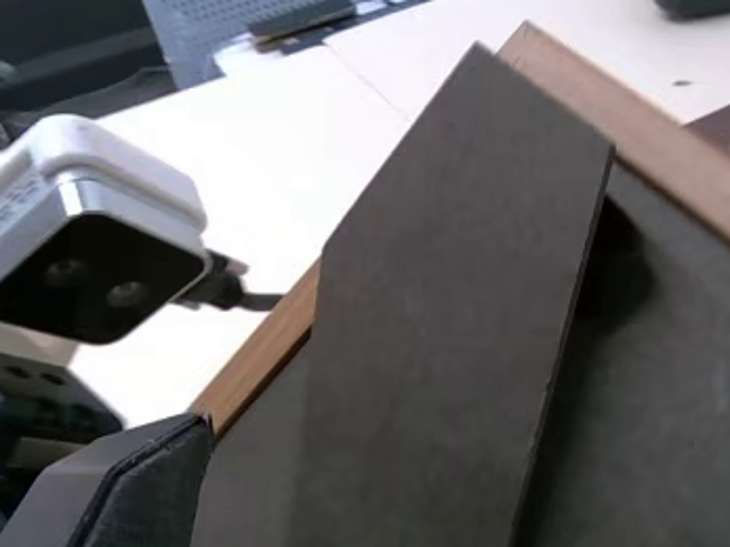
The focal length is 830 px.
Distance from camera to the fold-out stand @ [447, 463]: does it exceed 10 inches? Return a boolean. False
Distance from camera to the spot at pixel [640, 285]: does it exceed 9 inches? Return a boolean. False
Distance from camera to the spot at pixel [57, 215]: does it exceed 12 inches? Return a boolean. False
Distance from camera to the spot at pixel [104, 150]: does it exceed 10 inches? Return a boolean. False
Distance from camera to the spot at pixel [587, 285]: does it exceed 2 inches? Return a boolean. True
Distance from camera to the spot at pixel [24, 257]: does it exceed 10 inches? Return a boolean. False
